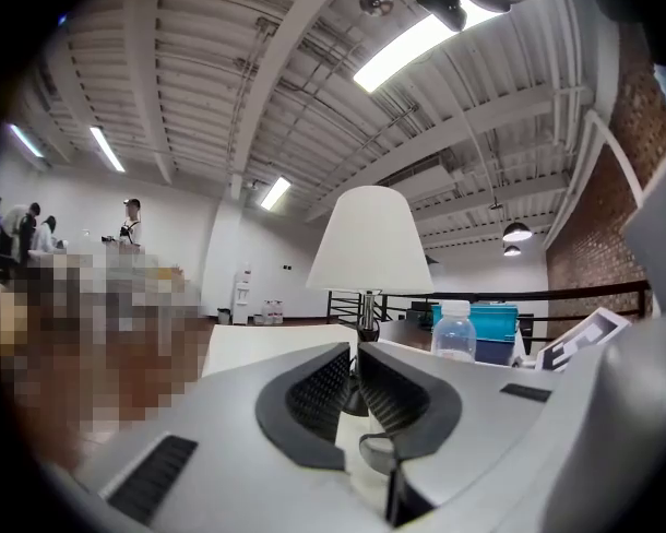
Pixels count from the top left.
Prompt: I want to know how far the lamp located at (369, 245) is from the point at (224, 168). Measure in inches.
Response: They're about 141.0 inches apart.

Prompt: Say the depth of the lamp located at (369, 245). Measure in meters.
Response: Estimated at 0.215 meters.

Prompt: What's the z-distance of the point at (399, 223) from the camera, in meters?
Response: Looks like 0.228 meters.

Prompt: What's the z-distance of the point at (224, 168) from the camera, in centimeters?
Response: 253.0 centimeters, roughly.

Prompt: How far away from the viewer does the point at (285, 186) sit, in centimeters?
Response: Approximately 232.2 centimeters.

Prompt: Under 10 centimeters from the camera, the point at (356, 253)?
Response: no

